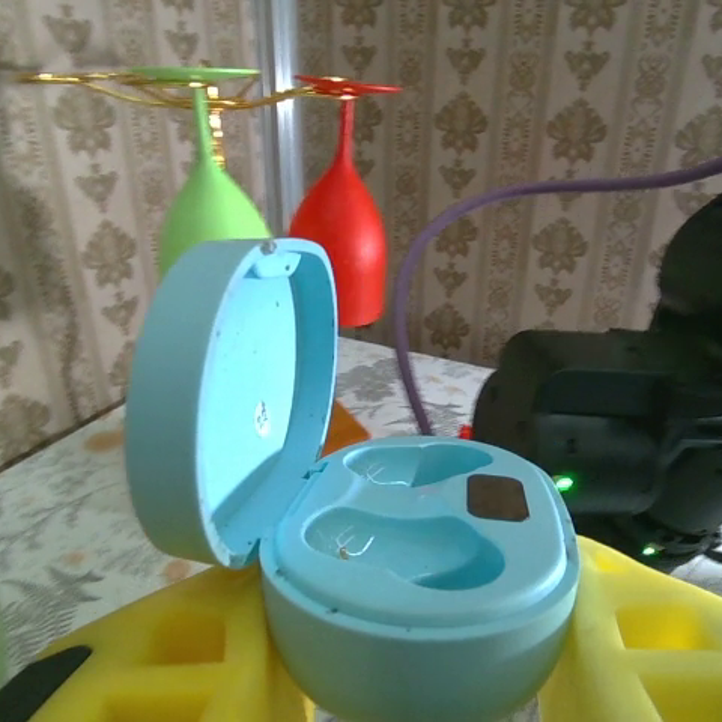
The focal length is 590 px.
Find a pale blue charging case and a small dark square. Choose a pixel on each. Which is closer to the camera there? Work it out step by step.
Pale blue charging case: pixel (417, 608), depth ≈ 5.7 cm
Small dark square: pixel (494, 497), depth ≈ 8.2 cm
Comparison: 5.7 < 8.2
Answer: pale blue charging case
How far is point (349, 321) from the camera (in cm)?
44.5
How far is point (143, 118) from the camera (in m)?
0.619
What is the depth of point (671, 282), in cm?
24.4
